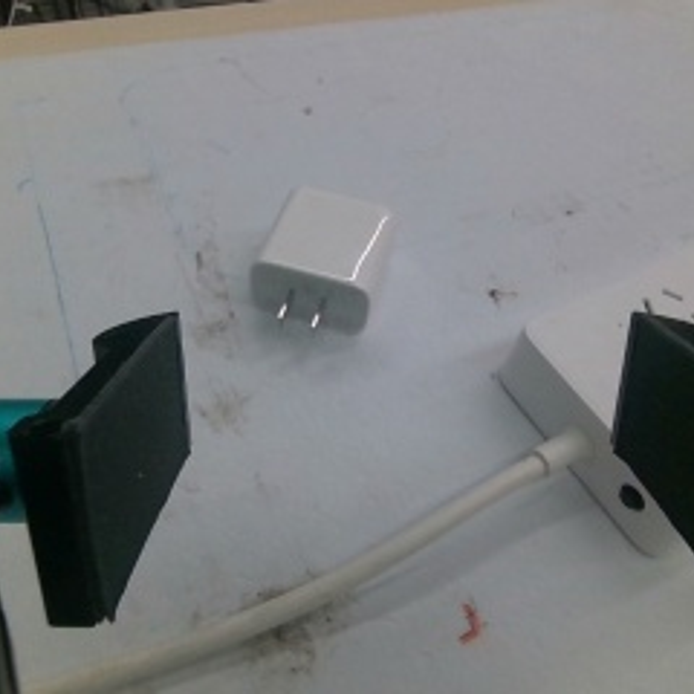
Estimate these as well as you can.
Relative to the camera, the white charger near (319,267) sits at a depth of 23.2 cm.
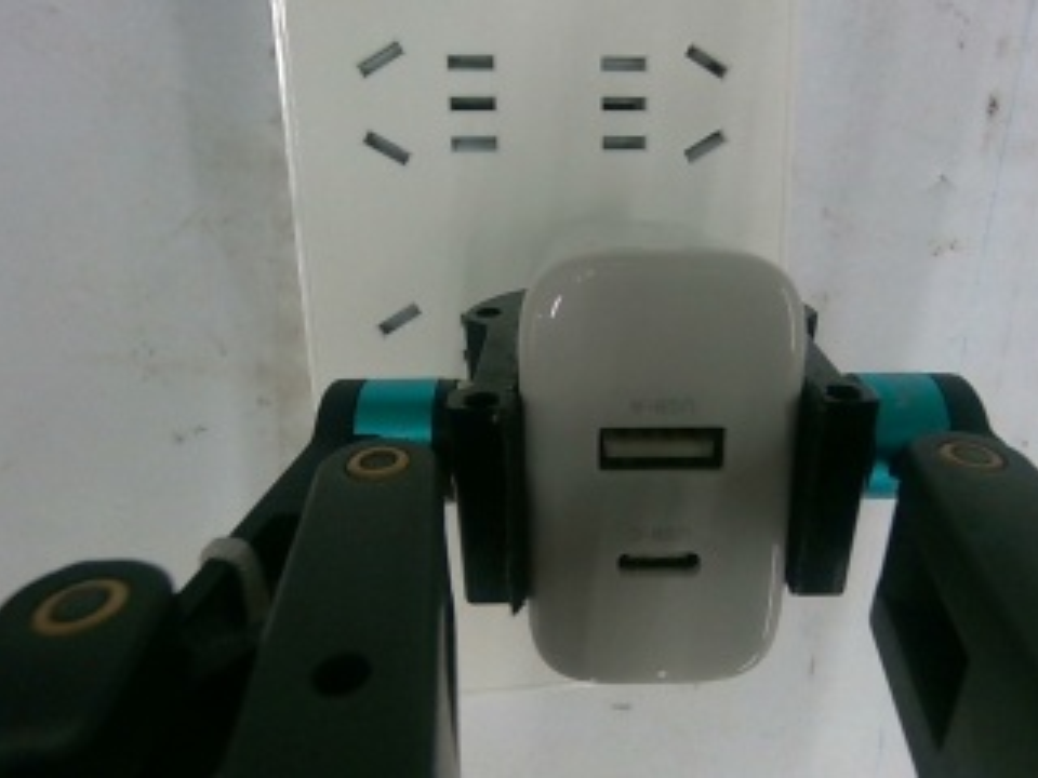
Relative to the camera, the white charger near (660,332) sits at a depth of 8.0 cm.
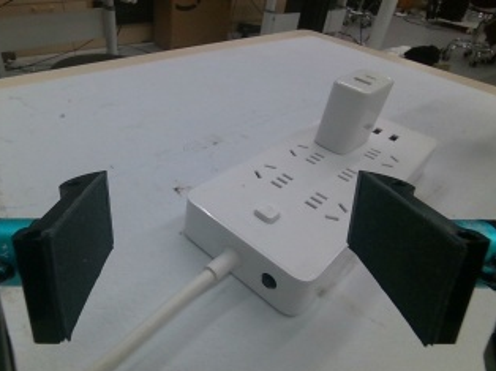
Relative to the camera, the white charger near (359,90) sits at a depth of 22.6 cm.
